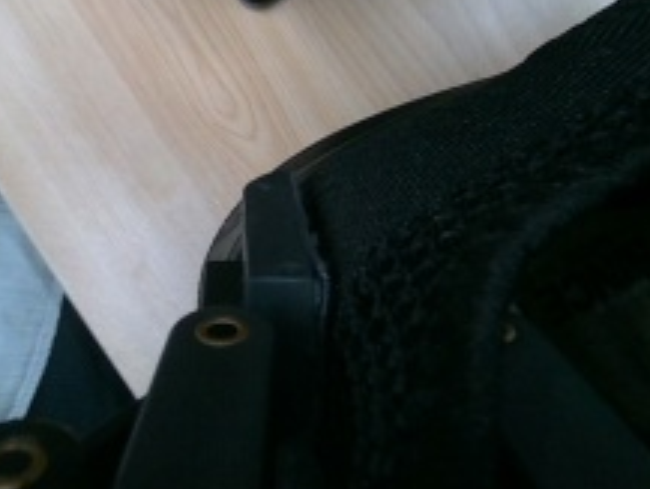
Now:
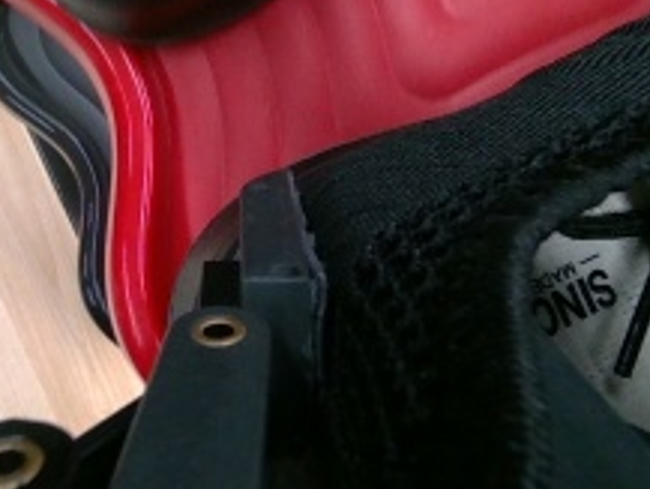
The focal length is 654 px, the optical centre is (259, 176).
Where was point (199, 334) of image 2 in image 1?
on the gripper
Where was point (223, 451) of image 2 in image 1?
on the gripper
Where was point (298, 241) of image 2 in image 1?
on the gripper
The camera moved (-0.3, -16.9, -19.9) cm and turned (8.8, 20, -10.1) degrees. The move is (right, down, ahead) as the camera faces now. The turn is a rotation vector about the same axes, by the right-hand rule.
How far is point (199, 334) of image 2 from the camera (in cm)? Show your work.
In image 1: it moves with the camera, so can't triangulate
Depth ~ 7.3 cm
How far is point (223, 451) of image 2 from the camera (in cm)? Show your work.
In image 1: it moves with the camera, so can't triangulate
Depth ~ 5.6 cm
